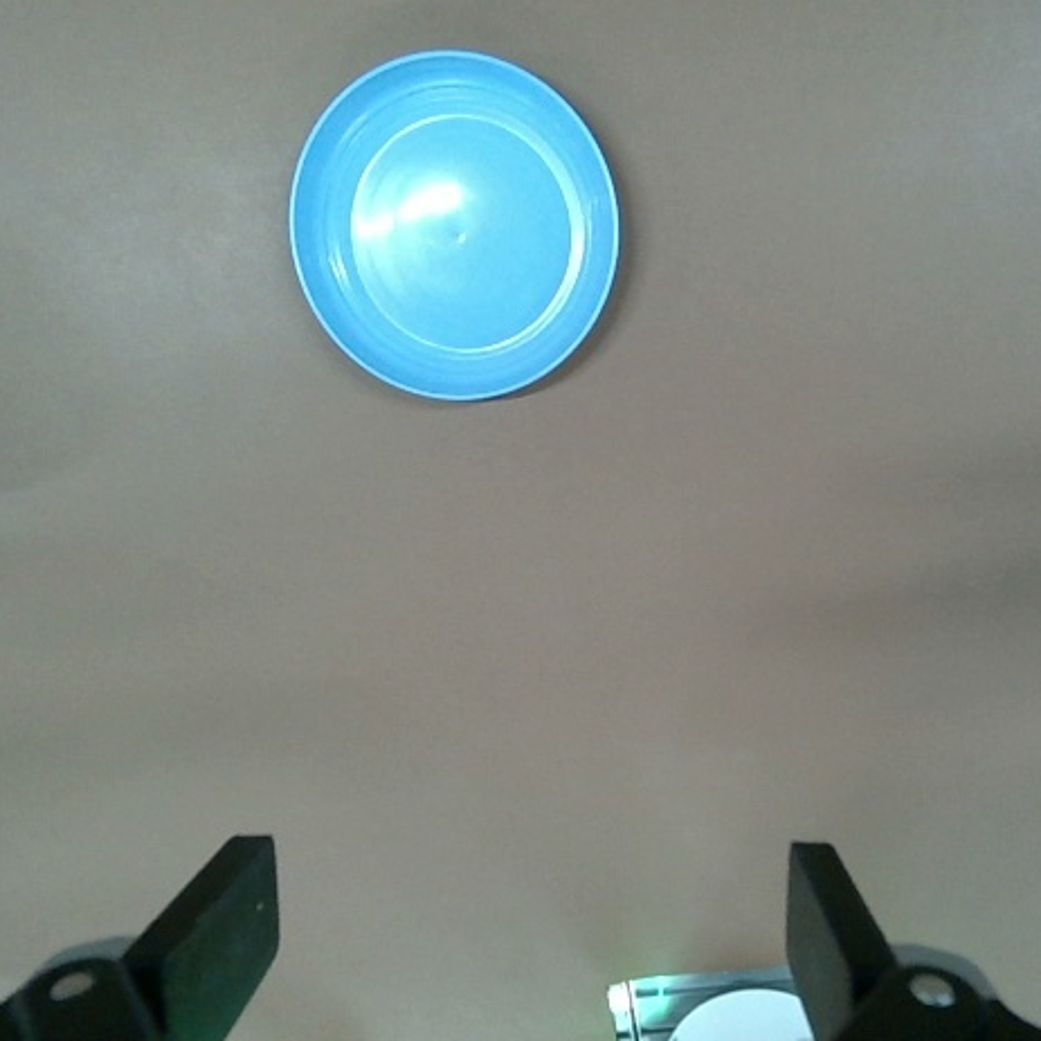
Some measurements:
Query: Before I do anything, I need to know how wide the light-blue plate is. Reply in plain English.
Result: Probably around 199 millimeters.
Query: Estimate how far from the lens the light-blue plate is. Reply in plain English.
Result: It's 530 millimeters away.
